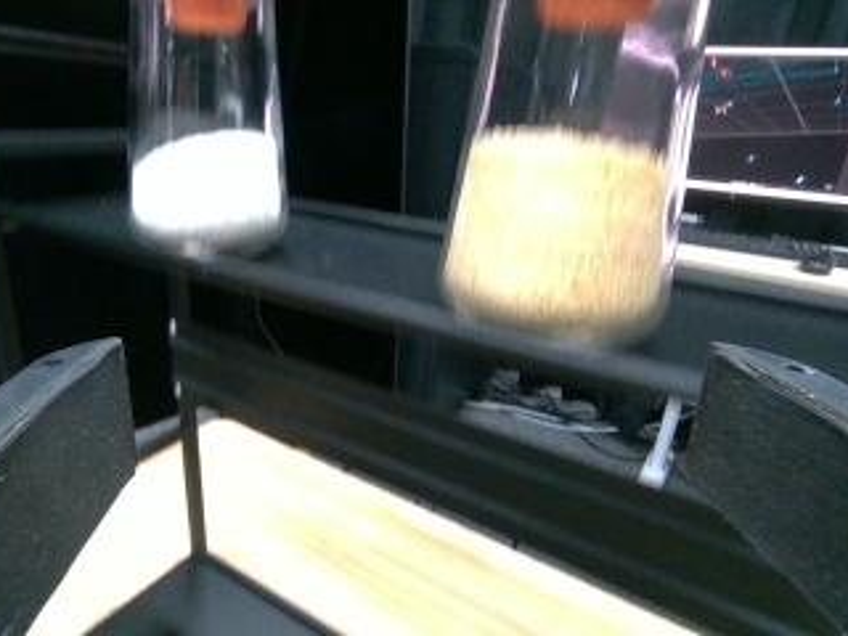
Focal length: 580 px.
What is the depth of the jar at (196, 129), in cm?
20.8
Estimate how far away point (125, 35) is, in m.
1.07
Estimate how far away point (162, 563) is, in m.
0.41
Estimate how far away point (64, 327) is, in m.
1.10
